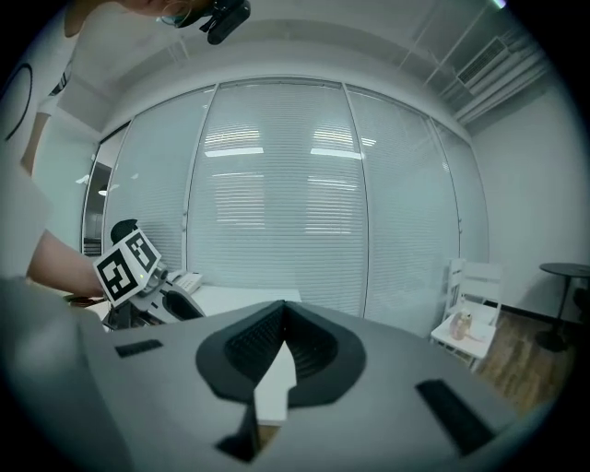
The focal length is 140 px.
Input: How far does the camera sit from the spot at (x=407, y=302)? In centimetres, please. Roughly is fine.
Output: Maybe 75 centimetres.
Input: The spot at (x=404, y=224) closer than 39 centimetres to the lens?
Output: no
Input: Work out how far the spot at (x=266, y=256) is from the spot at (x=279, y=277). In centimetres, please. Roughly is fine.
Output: It's about 13 centimetres.
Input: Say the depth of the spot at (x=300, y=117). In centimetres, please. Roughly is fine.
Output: It's roughly 80 centimetres from the lens.
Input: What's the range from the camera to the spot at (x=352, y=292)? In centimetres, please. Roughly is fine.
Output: It's 75 centimetres away.
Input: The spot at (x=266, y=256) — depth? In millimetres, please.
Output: I'd say 736 millimetres.
